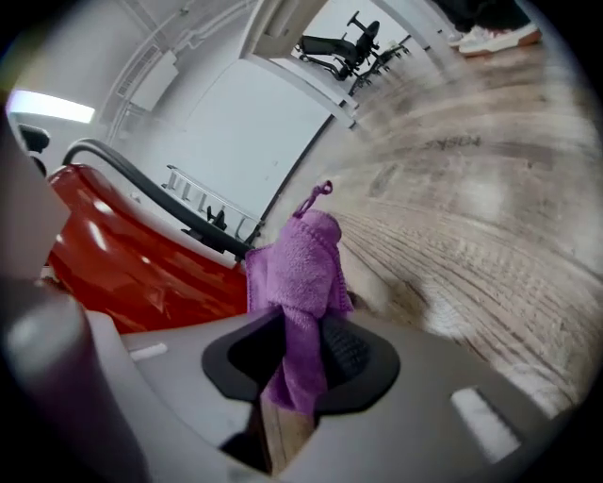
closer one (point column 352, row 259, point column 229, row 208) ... point column 352, row 259
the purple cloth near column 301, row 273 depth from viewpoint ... 9.5 cm
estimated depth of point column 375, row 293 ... 15.8 cm
